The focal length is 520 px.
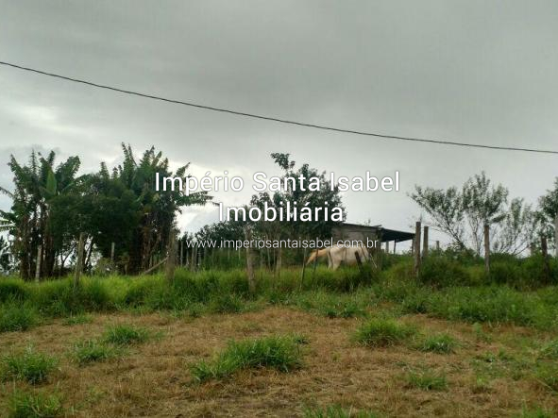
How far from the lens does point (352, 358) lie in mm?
5806

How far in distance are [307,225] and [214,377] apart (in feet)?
44.5

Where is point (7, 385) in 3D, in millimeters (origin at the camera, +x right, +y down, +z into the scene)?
(-2654, 1724, 5073)

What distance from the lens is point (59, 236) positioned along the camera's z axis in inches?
787

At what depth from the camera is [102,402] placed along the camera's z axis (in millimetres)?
4497

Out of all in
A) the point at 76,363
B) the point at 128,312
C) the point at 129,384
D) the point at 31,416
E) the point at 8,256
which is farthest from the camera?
the point at 8,256

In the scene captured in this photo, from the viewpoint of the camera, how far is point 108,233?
20675mm

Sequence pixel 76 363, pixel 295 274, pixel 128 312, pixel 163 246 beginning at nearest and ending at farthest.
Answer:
1. pixel 76 363
2. pixel 128 312
3. pixel 295 274
4. pixel 163 246

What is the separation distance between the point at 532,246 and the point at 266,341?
15.4m

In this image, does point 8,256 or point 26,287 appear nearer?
point 26,287

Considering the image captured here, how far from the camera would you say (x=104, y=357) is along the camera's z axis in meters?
6.00

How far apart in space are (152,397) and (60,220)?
1665 centimetres

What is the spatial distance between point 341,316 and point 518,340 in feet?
9.42

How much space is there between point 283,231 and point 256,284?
693 centimetres

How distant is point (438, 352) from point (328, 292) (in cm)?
522

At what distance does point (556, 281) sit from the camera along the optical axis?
12528 mm

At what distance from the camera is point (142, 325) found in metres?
8.41

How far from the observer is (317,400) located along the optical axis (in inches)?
178

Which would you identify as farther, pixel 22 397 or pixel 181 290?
pixel 181 290

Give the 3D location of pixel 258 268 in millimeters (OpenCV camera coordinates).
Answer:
(-504, 1442, 12608)

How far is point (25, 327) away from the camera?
8.55 meters

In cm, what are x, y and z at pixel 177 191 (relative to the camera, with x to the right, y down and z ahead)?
(-455, -80, 2318)

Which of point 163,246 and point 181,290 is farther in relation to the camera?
point 163,246
